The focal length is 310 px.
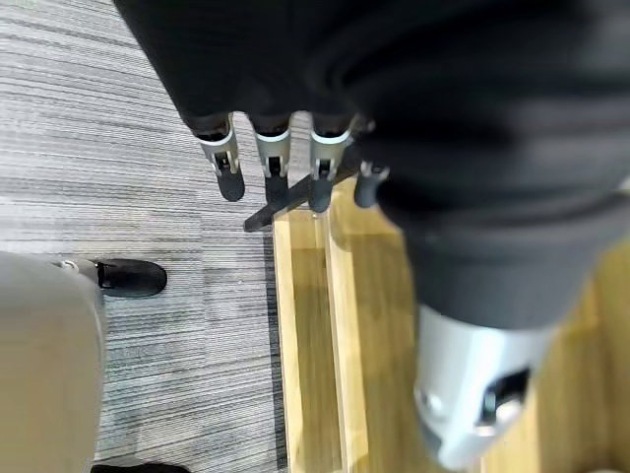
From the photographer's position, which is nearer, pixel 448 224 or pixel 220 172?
pixel 448 224

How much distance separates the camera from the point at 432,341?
8.1 centimetres

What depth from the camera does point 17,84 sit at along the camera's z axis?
481mm

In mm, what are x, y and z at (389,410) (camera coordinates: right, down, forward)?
(83, 193, 384)

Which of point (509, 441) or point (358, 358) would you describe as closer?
point (509, 441)

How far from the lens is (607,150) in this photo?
49 mm

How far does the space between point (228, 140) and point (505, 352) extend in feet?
0.41

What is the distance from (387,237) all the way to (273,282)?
0.31 metres

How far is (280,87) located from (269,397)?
25.20 inches

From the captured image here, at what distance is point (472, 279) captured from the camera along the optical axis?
64 millimetres

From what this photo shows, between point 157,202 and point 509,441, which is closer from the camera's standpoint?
point 509,441

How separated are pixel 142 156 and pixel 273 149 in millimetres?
495

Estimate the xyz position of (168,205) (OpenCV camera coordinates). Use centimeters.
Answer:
(-27.5, -8.8, 55.4)

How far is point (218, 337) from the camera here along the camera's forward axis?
58.1cm

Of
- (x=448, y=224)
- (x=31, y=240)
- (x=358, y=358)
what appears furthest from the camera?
(x=31, y=240)

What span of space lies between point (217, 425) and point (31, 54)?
0.70 meters

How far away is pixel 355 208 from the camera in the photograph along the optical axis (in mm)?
374

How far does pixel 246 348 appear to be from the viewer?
0.60 metres

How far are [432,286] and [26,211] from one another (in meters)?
0.63

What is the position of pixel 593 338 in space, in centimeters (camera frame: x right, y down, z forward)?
(27.0, 8.3, 30.8)

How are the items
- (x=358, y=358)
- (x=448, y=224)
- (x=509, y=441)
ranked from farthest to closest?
(x=358, y=358) > (x=509, y=441) > (x=448, y=224)

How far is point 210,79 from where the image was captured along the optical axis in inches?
3.04

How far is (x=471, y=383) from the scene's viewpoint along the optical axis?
0.269 ft
